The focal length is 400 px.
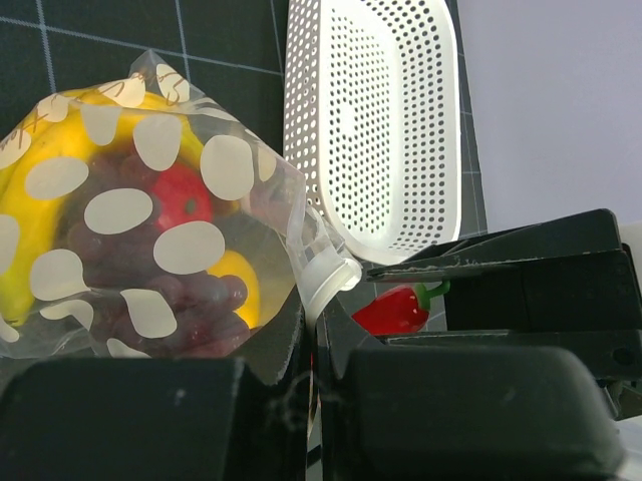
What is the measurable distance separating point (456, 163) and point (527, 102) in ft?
1.105

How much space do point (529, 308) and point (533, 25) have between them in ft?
2.213

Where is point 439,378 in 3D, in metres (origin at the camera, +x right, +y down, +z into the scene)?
(0.010, 0.011, 0.033)

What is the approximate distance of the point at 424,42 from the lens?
52.3 centimetres

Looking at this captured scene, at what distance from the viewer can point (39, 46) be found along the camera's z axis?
0.877 ft

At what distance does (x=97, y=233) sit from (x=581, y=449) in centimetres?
24.2

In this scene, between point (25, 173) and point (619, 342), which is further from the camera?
point (25, 173)

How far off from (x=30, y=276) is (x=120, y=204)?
61mm

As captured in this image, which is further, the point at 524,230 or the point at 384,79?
the point at 384,79

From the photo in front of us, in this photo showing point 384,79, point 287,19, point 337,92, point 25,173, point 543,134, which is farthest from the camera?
point 543,134

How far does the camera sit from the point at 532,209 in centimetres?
72.4

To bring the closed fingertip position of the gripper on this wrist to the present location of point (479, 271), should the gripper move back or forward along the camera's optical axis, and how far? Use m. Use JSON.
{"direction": "forward", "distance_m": 0.062}

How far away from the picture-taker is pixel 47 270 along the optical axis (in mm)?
217

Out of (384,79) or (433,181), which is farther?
(384,79)

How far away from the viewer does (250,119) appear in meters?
0.384

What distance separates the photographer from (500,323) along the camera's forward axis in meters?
0.226

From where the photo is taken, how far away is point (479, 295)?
0.236 metres

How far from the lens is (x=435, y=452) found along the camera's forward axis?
2.9 centimetres

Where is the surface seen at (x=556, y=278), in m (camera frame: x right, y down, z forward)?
(0.124, 0.019, 0.206)

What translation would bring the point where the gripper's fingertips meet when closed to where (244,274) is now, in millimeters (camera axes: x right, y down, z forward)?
(-41, 0, 77)

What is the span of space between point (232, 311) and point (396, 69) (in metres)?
0.453

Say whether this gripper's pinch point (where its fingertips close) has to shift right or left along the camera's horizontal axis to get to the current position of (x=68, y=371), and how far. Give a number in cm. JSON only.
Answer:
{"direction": "left", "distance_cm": 1.8}

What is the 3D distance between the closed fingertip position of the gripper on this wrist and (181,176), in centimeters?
12.6

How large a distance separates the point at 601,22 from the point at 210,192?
712 millimetres

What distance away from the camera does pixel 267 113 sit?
1.307ft

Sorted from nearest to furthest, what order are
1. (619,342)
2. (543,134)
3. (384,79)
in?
(619,342) < (384,79) < (543,134)

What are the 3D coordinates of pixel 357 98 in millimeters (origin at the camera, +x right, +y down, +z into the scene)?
(44, -179, 489)
